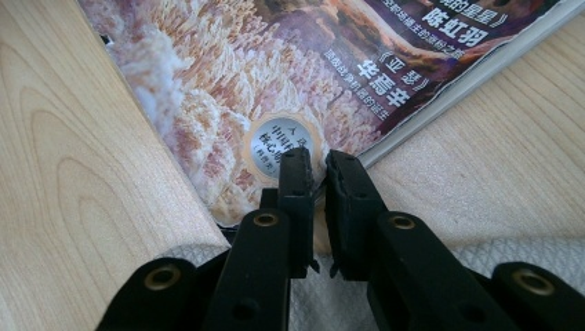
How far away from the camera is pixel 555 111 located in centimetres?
11.5

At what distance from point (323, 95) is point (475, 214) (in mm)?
72

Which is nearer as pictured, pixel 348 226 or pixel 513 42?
pixel 348 226

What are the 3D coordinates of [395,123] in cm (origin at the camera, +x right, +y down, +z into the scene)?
(3.9, -1.6, 11.4)

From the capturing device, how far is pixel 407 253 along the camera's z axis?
60 millimetres

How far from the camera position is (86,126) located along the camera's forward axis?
0.445 ft

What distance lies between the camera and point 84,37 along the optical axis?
14.6 cm

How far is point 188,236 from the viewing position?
0.391ft

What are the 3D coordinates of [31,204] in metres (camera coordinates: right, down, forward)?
(-0.114, 0.017, 0.130)

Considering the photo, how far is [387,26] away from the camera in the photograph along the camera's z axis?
121 millimetres

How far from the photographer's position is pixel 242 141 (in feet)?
0.400

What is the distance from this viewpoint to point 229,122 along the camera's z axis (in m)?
0.122

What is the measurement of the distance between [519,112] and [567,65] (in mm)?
28

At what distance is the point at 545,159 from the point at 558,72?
3.7 cm

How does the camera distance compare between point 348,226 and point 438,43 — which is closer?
point 348,226

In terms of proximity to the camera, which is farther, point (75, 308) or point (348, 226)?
point (75, 308)

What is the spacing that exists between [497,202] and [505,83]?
0.158 ft

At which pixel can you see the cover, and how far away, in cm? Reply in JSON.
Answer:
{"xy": [276, 76], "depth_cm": 12.1}

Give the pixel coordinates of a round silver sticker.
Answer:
(282, 146)
